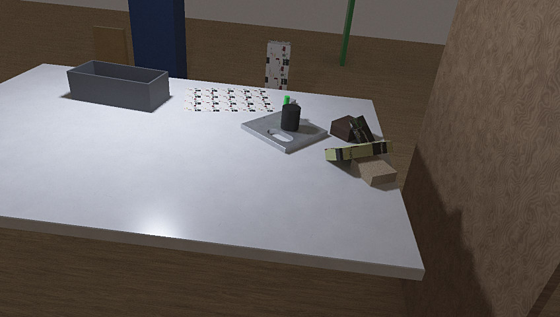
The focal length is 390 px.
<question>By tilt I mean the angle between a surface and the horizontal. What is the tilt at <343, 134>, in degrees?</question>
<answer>90 deg</answer>
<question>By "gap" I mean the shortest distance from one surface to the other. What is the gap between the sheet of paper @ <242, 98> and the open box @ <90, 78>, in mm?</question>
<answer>47 millimetres</answer>
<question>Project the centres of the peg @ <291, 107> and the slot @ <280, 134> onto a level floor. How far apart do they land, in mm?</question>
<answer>60 millimetres</answer>
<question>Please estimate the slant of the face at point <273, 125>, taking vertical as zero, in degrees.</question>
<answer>89 deg</answer>
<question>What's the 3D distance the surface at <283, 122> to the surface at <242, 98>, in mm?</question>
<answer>290 millimetres</answer>
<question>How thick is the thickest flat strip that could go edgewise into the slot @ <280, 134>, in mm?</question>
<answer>43 millimetres</answer>
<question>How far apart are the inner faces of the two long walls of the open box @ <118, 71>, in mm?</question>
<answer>118 millimetres</answer>
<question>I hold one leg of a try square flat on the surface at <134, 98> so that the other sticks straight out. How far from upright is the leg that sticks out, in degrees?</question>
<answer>90 deg</answer>
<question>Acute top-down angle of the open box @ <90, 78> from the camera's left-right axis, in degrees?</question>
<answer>12 deg</answer>
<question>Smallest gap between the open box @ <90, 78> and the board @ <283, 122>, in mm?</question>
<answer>285 millimetres</answer>
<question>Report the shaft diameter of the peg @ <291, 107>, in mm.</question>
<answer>54 millimetres</answer>
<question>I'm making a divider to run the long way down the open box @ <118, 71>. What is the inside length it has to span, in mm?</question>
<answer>260 millimetres</answer>
